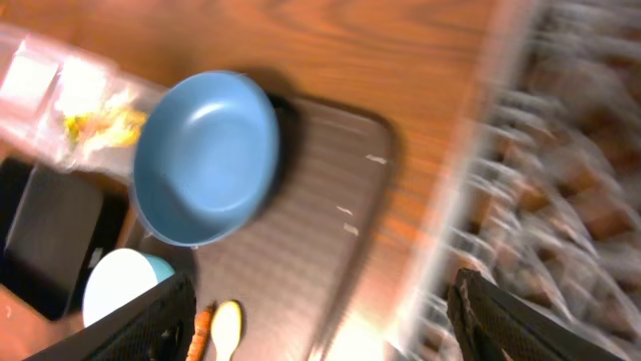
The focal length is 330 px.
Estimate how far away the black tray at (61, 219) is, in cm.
49.4
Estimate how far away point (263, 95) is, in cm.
38.9
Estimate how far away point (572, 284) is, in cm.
24.9
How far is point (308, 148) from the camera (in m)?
0.367
